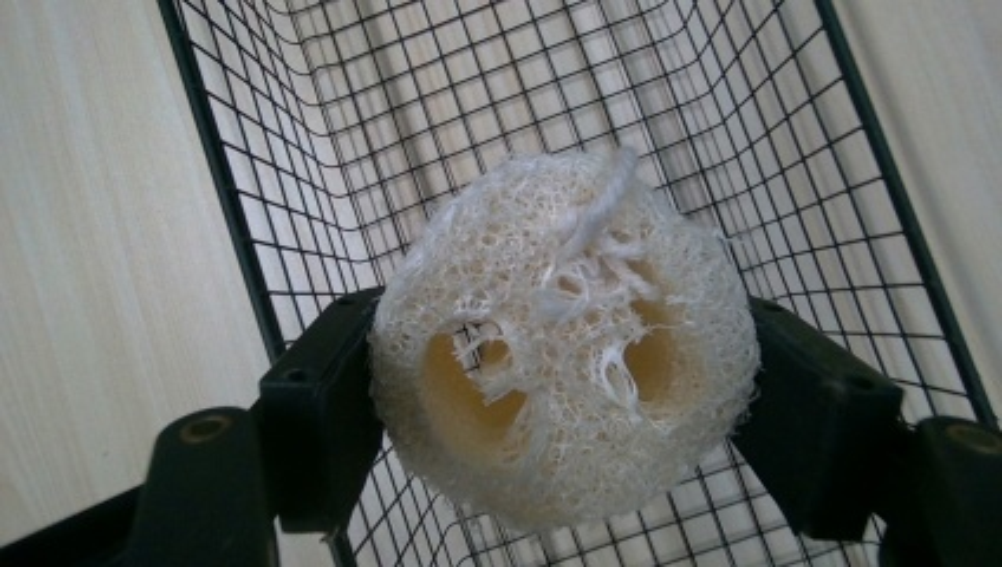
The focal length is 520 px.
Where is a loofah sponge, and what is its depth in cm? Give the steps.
Location: (565, 348)
Edges: (429, 478), (686, 220)
Size in the image = √((686 - 429)² + (478 - 220)²) = 364 px
Actual size ≈ 5.5 cm
Distance = focal length · actual size / size in the image = 520 · 5.5 / 364 = 7.9 cm
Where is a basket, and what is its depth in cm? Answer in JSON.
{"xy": [367, 100], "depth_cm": 20.1}
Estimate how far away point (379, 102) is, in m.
0.200
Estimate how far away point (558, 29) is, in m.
0.195
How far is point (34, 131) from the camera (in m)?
0.212
